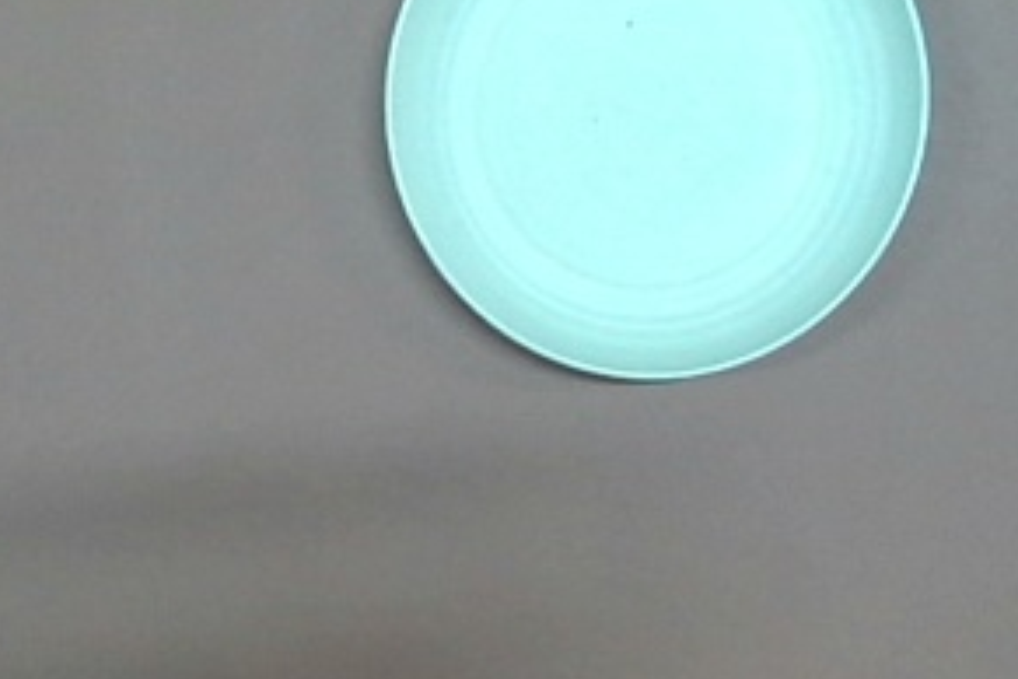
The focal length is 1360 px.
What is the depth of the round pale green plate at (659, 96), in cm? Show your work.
Physical span ≈ 22.4 cm
Edges: (386, 99), (925, 99)
Apparent span = 925 - 386 = 539 px
Depth = focal length · physical span / apparent span = 1360 · 22.4 / 539 = 56.5 cm
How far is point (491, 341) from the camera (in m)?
0.594
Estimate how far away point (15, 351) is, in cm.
59.5
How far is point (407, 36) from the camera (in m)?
0.556
